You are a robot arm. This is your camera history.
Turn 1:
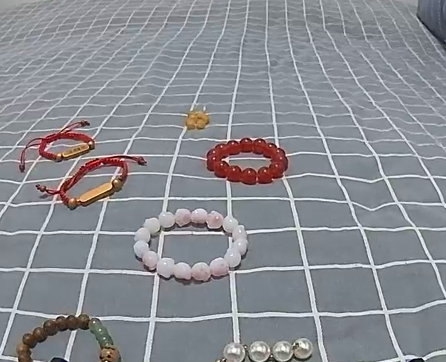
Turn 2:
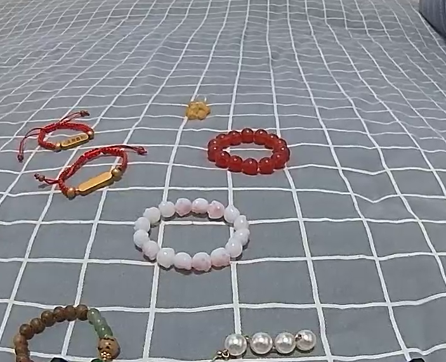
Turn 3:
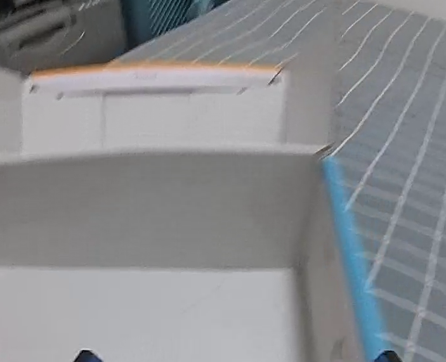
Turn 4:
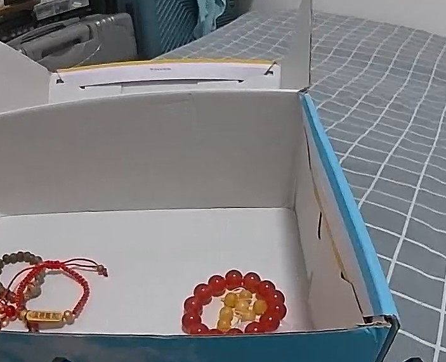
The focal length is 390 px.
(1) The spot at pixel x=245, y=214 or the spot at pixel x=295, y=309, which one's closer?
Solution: The spot at pixel x=295, y=309.
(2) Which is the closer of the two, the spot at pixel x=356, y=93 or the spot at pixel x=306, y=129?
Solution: The spot at pixel x=306, y=129.
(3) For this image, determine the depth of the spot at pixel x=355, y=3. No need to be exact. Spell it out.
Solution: One thousand eighty millimetres.
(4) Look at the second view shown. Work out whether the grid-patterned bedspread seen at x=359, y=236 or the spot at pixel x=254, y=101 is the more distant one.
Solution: The spot at pixel x=254, y=101.
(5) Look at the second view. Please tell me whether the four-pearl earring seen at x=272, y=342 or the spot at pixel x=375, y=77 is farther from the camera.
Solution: The spot at pixel x=375, y=77.
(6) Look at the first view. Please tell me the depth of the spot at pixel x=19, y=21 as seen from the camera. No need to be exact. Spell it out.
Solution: One thousand twenty-six millimetres.
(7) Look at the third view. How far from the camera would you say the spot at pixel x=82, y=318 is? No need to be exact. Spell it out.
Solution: Two hundred eighty-two millimetres.
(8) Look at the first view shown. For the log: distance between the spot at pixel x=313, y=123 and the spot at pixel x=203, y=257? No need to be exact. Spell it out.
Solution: Two hundred forty-six millimetres.
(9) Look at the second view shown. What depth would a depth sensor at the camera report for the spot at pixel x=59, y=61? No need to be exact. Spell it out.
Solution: Six hundred seventy-three millimetres.
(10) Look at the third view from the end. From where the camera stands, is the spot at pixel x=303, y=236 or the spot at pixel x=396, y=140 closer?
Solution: The spot at pixel x=303, y=236.
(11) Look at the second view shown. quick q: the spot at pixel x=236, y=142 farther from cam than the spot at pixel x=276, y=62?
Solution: No.
